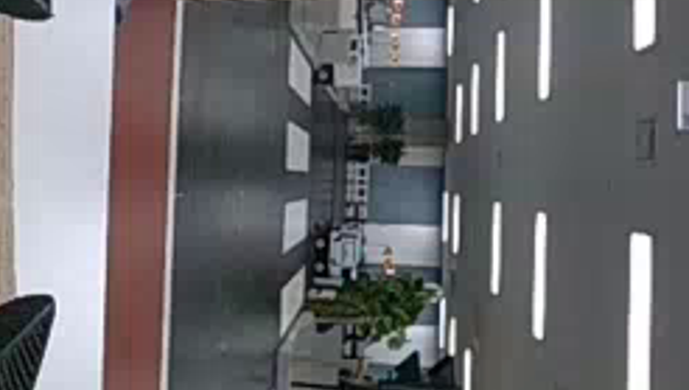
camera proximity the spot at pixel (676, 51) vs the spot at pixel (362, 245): the spot at pixel (676, 51)
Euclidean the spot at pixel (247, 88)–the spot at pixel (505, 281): 4.85 m
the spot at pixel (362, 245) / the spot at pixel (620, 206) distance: 6.05 m
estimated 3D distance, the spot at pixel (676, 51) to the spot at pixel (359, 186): 7.34 m
